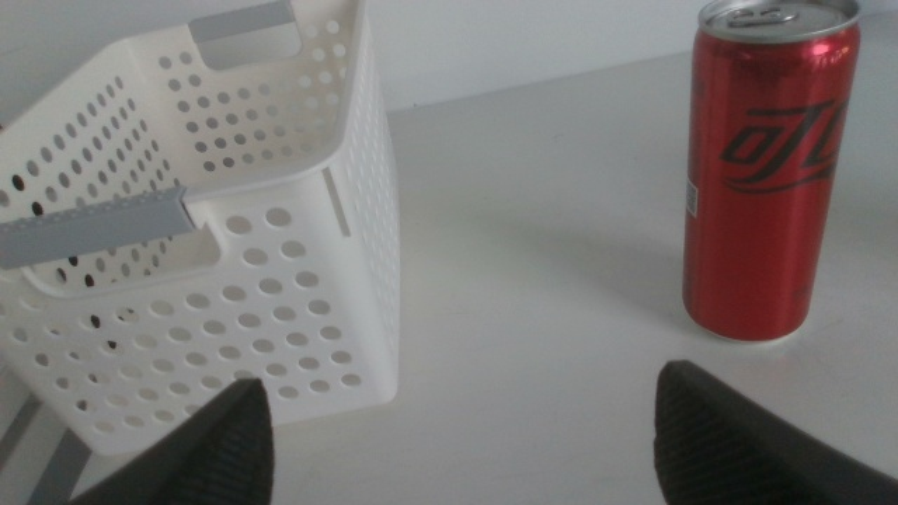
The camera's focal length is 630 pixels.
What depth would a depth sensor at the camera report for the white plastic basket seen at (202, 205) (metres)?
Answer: 0.230
